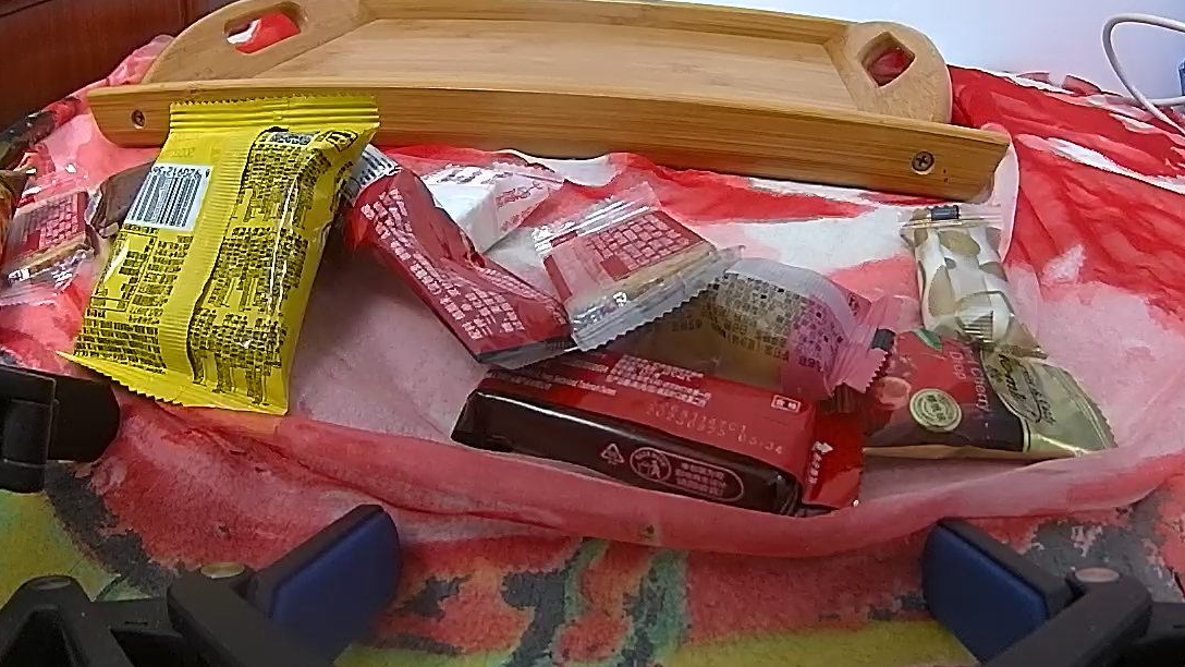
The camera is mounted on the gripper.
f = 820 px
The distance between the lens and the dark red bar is 15.5 cm.
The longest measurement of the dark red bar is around 7.8 cm.
